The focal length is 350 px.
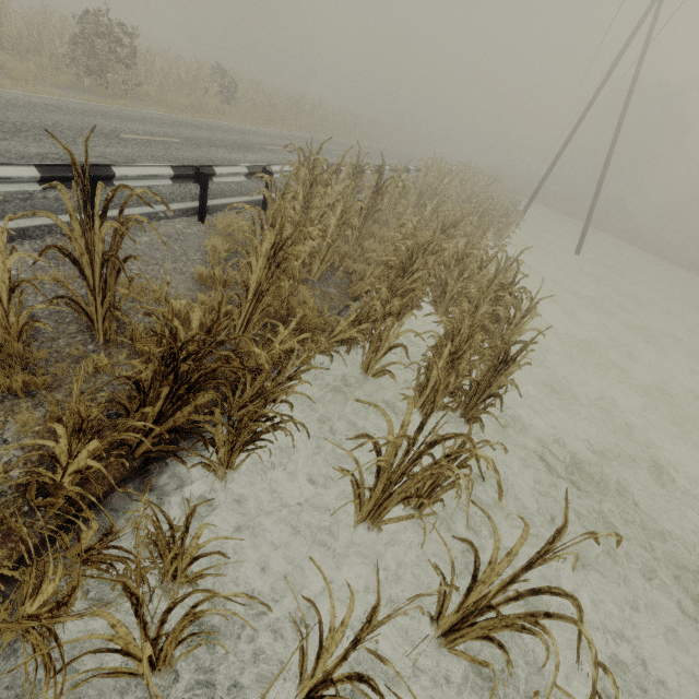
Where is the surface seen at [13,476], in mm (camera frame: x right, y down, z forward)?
(-2393, 907, 2490)

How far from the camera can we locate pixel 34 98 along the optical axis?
914 centimetres

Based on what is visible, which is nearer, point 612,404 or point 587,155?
point 612,404

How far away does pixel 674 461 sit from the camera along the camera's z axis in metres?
6.52

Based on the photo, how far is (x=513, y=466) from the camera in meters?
4.93

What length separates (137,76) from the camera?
14969 millimetres

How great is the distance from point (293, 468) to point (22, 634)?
220 centimetres

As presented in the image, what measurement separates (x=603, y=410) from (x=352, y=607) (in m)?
7.57

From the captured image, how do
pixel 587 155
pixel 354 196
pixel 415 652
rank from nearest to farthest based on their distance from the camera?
pixel 415 652 < pixel 354 196 < pixel 587 155

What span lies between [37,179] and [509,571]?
7.11 metres

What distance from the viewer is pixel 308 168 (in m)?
5.93

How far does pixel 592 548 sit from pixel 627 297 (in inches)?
687

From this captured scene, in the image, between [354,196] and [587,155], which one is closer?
[354,196]

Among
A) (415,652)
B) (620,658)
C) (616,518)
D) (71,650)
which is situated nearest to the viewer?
(71,650)

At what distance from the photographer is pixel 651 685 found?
3227mm

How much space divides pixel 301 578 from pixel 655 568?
450 cm

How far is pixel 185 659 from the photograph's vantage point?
237cm

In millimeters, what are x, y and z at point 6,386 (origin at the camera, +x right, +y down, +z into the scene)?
(-2797, 298, 2846)

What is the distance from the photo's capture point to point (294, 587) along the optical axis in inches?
114

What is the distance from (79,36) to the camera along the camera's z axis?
12797mm

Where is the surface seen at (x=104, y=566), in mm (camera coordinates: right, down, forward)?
(-1792, 1585, 2555)

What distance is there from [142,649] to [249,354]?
274 centimetres

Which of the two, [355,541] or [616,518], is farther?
[616,518]
